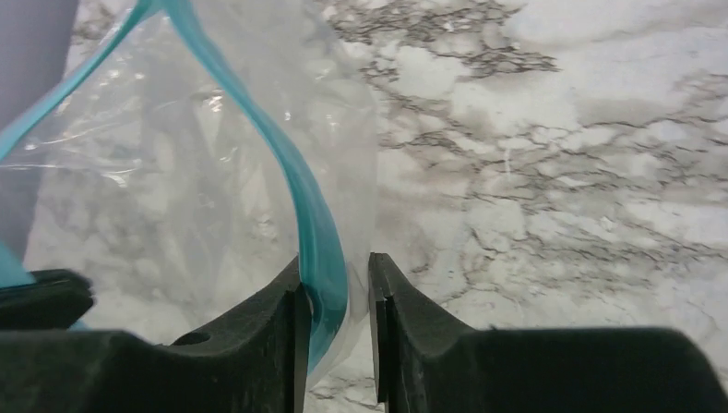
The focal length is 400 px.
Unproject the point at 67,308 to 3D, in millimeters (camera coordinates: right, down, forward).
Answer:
(-107, 37, 141)

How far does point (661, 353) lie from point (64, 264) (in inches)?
23.21

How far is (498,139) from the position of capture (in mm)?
305

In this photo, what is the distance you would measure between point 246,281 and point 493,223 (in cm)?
23.0

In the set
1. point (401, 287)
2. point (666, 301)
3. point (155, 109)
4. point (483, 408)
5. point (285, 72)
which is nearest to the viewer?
point (483, 408)

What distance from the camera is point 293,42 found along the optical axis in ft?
1.222

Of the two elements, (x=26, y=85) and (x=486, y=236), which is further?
(x=26, y=85)

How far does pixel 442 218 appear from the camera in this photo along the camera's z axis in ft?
1.041

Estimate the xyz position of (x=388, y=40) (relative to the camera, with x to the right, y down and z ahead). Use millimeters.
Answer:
(21, -141, 340)

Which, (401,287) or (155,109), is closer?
(401,287)

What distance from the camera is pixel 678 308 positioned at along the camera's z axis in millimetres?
261

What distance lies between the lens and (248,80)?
38.7 cm

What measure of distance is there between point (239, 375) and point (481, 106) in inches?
11.62

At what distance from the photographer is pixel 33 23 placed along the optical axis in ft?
1.585

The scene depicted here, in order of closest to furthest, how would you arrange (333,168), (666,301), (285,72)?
(666,301) < (333,168) < (285,72)

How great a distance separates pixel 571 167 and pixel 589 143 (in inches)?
0.79

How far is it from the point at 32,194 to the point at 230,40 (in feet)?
1.113

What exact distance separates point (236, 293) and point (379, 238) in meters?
0.155

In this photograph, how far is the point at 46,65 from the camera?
503 mm

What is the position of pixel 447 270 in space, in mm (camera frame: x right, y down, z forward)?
(66, 50, 314)

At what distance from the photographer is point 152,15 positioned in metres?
0.439

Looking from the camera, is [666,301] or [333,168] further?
[333,168]

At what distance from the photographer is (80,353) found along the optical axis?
3.2 centimetres
